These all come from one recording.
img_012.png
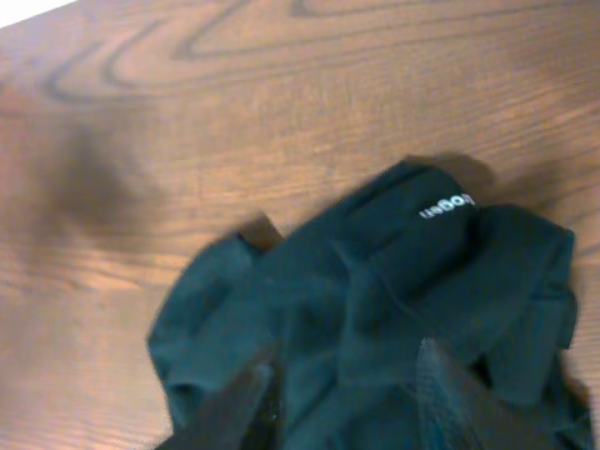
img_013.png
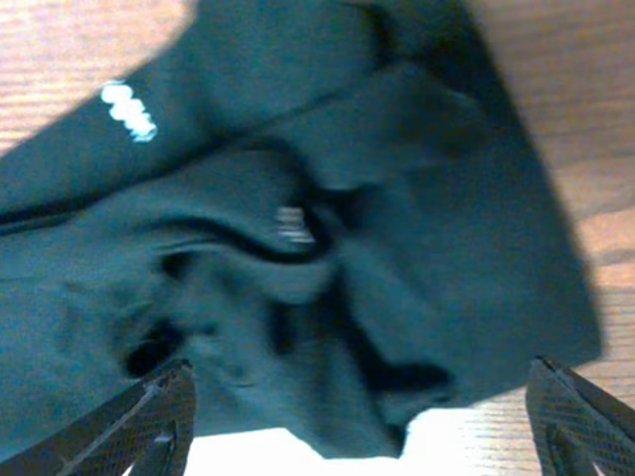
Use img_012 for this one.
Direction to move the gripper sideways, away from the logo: left.
